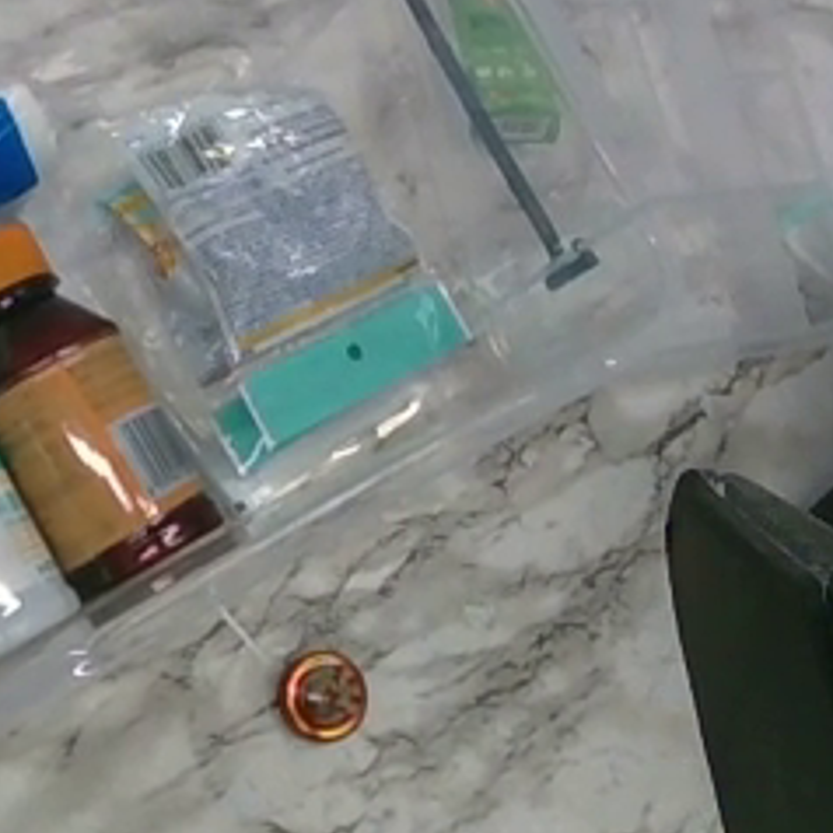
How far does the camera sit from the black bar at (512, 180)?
It's about 15.6 inches away.

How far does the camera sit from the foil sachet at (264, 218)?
It's about 15.2 inches away.

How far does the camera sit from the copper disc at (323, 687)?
It's about 15.6 inches away.

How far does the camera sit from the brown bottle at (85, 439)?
It's about 13.7 inches away.

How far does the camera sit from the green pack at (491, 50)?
It's about 14.6 inches away.

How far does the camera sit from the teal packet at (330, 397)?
It's about 15.3 inches away.

